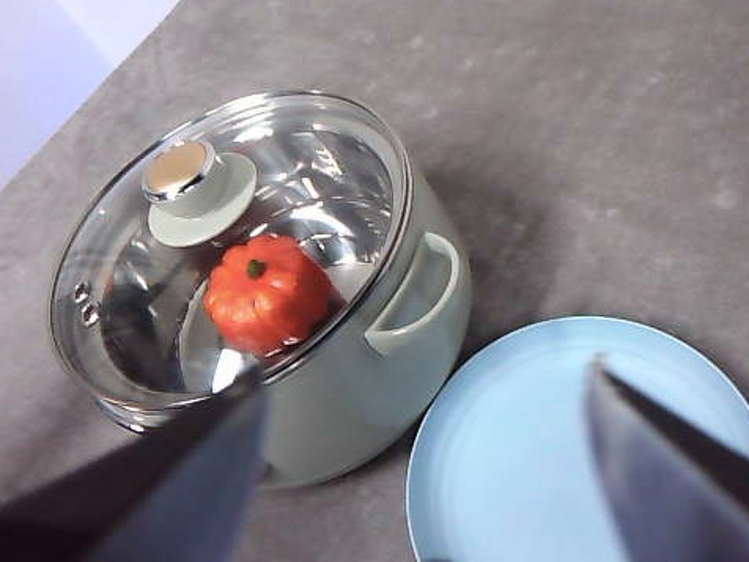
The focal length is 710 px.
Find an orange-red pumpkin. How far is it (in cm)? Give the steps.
Position in the image: (269, 292)
Edges: (223, 336), (308, 256)
Size in pixels = sqrt((308 - 223)^2 + (336 - 256)^2) = 117 px
True size: about 7.4 cm
Distance from the camera = focal length * true size / size in pixels = 710 * 7.4 / 117 = 44.9 cm
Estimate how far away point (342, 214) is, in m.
0.539
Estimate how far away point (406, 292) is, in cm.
39.3
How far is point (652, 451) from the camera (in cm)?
10.2
